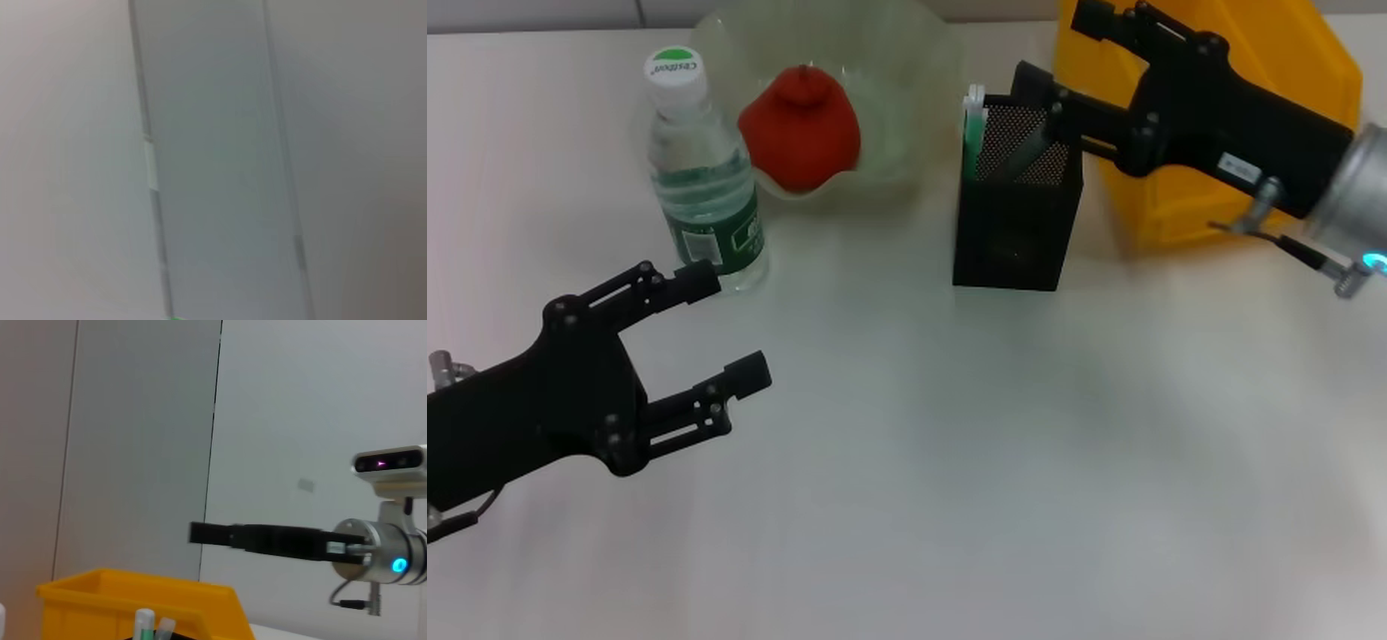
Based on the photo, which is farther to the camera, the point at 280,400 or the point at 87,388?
the point at 280,400

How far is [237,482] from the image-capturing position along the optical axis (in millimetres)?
957

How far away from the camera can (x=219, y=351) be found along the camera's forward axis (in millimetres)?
984

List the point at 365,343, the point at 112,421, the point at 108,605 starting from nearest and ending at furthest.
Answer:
1. the point at 108,605
2. the point at 112,421
3. the point at 365,343

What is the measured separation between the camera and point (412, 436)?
33.15 inches

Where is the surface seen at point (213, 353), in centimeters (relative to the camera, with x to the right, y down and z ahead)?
(-0.1, -25.4, 96.3)

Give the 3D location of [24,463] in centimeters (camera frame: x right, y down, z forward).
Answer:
(-21.6, -1.9, 55.2)

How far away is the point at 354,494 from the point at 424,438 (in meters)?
0.148

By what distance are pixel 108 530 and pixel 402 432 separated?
0.525m

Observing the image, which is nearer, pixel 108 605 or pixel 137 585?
pixel 108 605

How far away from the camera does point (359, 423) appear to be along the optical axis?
875mm

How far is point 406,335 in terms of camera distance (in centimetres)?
85.1

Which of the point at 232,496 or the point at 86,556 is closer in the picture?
the point at 86,556

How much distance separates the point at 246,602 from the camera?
3.080 ft

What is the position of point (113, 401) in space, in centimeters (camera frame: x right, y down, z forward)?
(-14.3, -11.3, 69.2)

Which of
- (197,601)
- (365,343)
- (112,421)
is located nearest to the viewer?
(197,601)

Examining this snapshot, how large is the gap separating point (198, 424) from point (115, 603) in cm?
49.9

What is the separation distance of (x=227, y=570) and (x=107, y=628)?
478 mm

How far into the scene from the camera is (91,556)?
26.51 inches

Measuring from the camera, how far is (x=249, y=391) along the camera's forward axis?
956 millimetres

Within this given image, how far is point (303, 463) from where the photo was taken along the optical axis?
2.984 feet

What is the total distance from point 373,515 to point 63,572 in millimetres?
532

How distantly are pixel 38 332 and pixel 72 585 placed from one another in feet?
0.975
